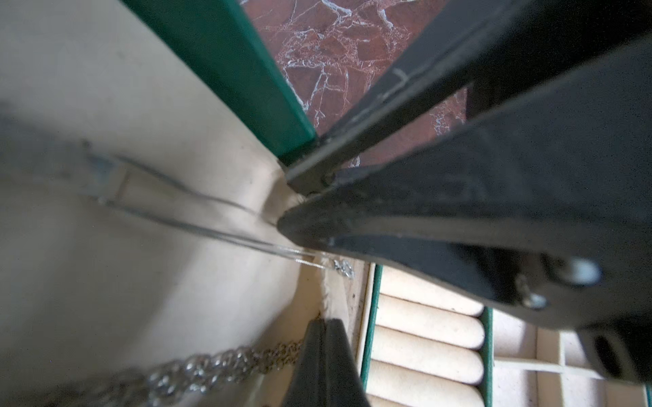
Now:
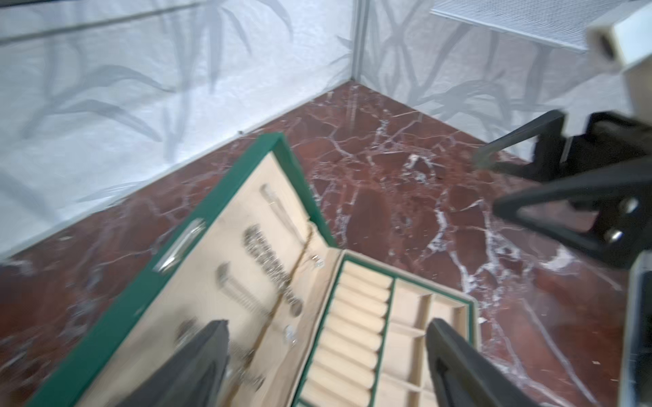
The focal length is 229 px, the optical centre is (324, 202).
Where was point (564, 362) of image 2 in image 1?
out of view
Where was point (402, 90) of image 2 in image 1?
out of view
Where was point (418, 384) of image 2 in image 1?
out of view
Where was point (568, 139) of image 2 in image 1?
moved
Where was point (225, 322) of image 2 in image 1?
moved
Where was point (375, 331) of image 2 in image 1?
[468, 385]
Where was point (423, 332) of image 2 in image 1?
[549, 360]
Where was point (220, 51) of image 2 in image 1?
out of view
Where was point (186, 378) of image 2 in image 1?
on the gripper
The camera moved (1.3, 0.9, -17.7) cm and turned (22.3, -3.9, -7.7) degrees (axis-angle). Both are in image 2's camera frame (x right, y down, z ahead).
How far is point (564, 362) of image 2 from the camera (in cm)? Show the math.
In image 1: out of view, so can't triangulate
Depth ≈ 28.3 cm
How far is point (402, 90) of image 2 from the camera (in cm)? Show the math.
In image 1: out of view, so can't triangulate
Depth ≈ 71.1 cm
